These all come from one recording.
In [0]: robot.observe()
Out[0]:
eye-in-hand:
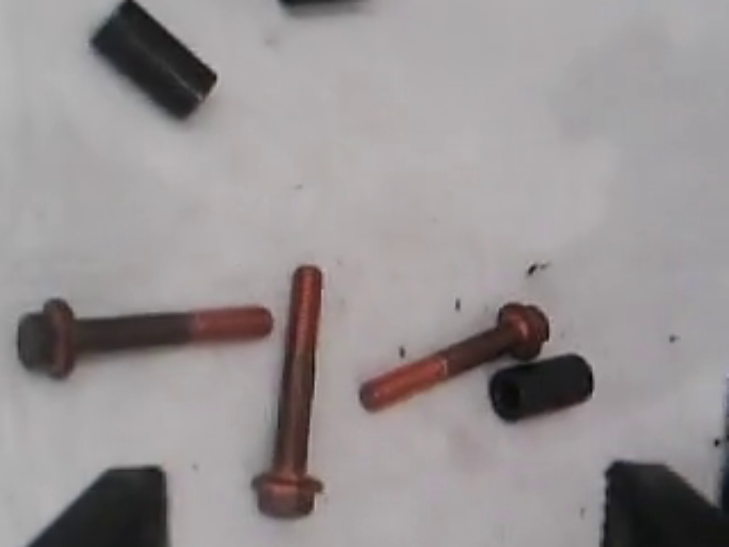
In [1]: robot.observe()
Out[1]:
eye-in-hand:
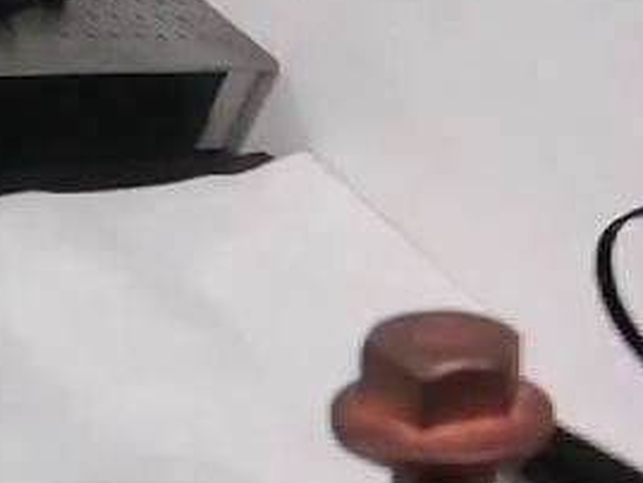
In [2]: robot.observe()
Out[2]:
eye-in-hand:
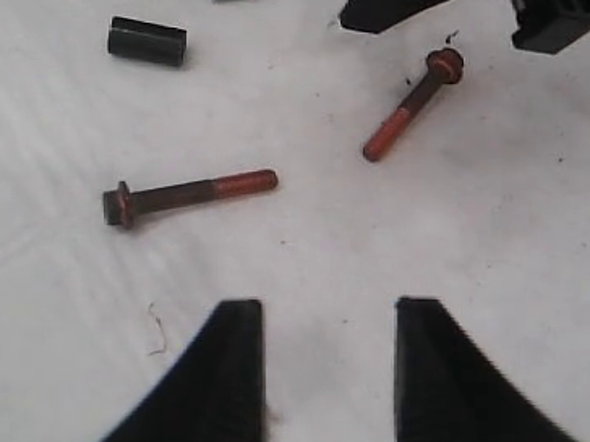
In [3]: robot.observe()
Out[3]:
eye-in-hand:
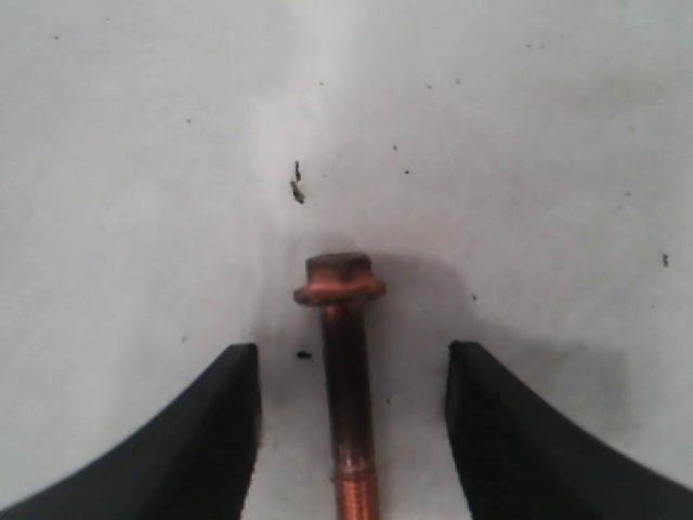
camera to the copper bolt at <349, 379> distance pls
0.123 meters.

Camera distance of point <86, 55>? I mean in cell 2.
0.368 meters.

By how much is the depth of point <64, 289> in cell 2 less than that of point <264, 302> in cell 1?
0.374 meters.

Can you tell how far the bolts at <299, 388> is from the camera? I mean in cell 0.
0.328 meters.

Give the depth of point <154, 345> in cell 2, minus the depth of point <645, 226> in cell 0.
-0.122 meters.

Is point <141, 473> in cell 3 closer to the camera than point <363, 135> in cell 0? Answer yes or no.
Yes.

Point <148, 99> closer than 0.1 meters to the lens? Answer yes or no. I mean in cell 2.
No.

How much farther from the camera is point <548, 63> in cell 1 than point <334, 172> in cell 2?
0.449 meters.

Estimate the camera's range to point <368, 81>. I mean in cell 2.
0.390 meters.

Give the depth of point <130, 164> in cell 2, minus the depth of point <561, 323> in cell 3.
0.219 meters.

